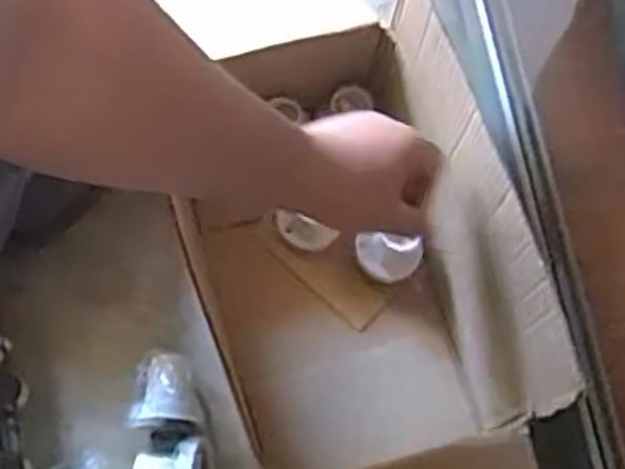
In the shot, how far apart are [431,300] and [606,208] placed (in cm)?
16.3

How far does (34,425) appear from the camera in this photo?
737 mm

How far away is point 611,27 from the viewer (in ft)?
2.274

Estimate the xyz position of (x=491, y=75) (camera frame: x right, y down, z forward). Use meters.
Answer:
(0.140, -0.126, 0.723)

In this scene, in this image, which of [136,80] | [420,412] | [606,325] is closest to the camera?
[136,80]

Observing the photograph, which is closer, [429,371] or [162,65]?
[162,65]

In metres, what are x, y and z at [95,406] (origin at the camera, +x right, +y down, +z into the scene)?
(-0.180, 0.143, 0.736)

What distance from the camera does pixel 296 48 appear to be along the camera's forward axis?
718 mm

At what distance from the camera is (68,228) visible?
0.743 m

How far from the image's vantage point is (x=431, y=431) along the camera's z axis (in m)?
0.721

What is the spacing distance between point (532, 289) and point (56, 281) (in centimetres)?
38.5

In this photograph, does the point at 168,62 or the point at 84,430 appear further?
the point at 84,430

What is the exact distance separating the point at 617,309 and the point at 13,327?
0.468 meters

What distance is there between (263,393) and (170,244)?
0.147 m

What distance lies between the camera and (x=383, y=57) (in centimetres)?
73.1

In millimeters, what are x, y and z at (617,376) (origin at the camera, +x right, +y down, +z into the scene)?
(207, 96, 638)

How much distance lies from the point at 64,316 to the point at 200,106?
0.366 meters

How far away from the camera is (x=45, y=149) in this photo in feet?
1.284

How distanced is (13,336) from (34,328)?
18 mm

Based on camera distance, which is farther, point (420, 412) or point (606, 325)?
point (420, 412)

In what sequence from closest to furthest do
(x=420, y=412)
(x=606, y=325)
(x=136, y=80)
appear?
(x=136, y=80)
(x=606, y=325)
(x=420, y=412)

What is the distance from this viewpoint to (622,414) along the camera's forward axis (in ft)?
2.075

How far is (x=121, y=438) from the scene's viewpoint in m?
0.732
